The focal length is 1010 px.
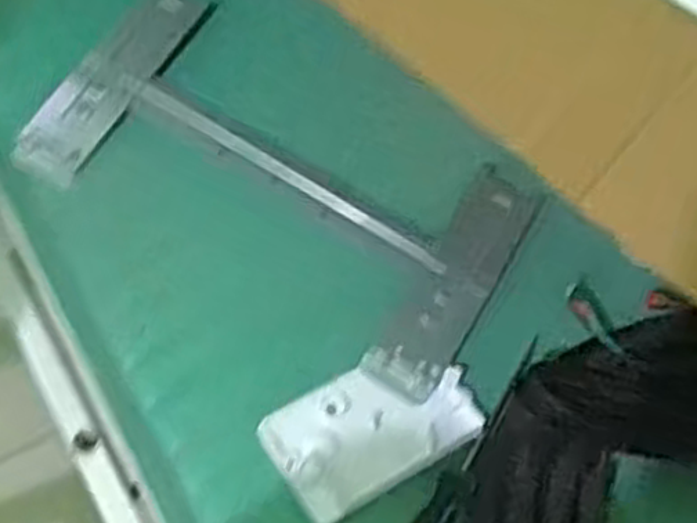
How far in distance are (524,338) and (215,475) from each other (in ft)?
0.95

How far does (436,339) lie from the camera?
0.84 metres

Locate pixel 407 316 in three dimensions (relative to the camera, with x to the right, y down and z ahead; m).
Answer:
(0.048, 0.046, 0.845)

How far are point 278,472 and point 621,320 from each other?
13.51 inches

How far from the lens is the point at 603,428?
0.80 meters

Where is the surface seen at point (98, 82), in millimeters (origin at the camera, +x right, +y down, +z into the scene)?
(-223, -160, 885)

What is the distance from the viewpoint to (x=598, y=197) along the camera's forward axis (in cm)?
65.8

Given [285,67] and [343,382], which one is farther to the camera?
[285,67]

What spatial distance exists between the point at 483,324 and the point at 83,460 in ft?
1.32

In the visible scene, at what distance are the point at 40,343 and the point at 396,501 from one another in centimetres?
41.5

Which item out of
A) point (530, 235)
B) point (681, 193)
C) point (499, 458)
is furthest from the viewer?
point (530, 235)

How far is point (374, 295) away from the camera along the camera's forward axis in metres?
0.85

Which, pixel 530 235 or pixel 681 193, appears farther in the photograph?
pixel 530 235

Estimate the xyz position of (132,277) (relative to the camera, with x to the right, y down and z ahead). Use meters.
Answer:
(-0.178, 0.013, 0.817)

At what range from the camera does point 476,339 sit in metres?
0.86

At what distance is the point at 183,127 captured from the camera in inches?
34.15

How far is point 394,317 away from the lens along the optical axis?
33.18 inches

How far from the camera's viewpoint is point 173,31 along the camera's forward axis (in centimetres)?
92.2

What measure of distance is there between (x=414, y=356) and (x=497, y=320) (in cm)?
8.5

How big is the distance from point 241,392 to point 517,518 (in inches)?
9.19

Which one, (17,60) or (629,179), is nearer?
(629,179)

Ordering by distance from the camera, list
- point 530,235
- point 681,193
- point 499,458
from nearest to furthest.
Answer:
point 681,193
point 499,458
point 530,235

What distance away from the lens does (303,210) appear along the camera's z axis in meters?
0.86
